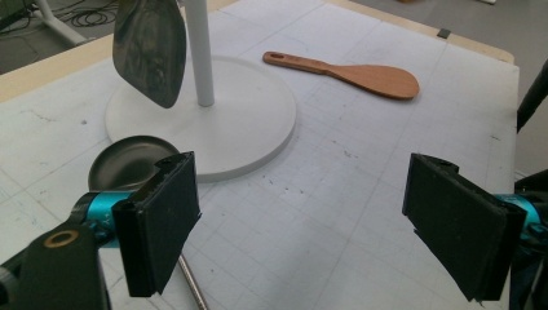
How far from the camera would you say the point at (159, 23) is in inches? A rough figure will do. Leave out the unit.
8

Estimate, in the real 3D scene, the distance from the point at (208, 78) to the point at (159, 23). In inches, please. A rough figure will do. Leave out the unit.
3

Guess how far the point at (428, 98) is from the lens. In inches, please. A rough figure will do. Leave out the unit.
15

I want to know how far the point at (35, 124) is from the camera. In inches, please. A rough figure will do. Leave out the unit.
11

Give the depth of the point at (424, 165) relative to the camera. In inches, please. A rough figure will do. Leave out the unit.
4

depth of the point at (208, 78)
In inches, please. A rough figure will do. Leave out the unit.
12

